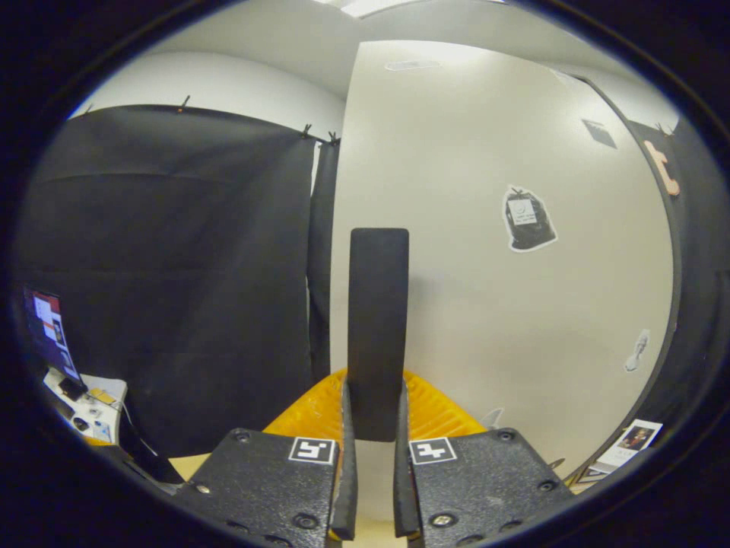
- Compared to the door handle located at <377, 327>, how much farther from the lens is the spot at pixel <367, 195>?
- ~7.6 cm.
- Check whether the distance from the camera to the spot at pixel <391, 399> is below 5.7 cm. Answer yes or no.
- No.
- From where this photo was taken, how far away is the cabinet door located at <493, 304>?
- ~14.7 cm.
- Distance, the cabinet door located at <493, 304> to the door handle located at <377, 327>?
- ~8.5 cm.
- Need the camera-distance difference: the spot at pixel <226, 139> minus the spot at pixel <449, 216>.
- ~23.4 cm.
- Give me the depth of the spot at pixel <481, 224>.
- ~15.3 cm.
